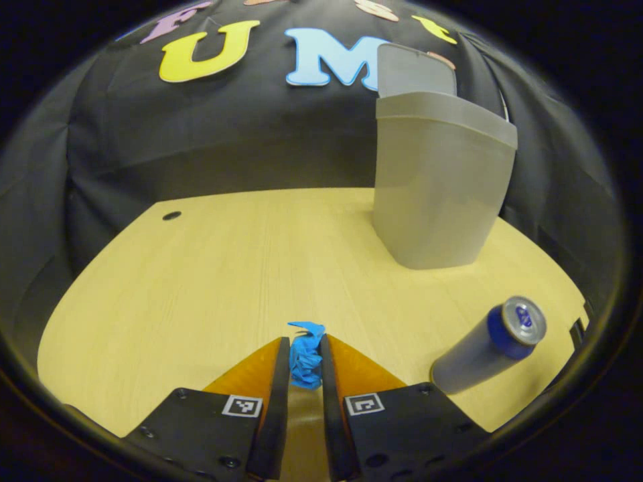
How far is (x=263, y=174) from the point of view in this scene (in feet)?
2.108

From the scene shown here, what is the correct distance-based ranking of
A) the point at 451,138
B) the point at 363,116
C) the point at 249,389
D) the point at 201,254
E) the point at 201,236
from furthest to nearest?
the point at 363,116, the point at 201,236, the point at 201,254, the point at 451,138, the point at 249,389

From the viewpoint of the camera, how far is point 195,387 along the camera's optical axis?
134mm

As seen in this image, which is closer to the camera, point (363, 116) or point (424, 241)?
point (424, 241)

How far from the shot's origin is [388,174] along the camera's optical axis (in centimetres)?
32.8

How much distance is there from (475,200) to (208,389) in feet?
1.192

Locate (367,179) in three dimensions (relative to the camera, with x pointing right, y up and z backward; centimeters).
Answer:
(16.2, 24.3, -70.3)

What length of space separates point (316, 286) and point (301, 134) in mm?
538

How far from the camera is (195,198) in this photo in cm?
62.0

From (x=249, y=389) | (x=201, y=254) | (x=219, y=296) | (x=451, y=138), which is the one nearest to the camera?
(x=249, y=389)

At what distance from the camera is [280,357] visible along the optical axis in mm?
102

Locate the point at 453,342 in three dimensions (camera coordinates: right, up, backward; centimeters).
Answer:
(16.7, -13.7, -19.9)

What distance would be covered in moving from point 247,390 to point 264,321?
0.553 feet

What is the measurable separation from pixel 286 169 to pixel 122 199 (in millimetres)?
680

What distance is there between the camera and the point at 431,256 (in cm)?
30.6

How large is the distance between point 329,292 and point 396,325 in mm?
101

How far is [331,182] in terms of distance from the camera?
69.5cm

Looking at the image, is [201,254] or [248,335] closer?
[248,335]

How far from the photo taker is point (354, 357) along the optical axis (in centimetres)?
10.3

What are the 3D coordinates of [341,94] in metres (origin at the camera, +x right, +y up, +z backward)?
(0.078, 0.512, -0.515)

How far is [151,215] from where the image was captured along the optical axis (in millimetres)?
489

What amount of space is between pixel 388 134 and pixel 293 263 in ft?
0.927

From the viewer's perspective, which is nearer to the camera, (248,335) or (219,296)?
(248,335)
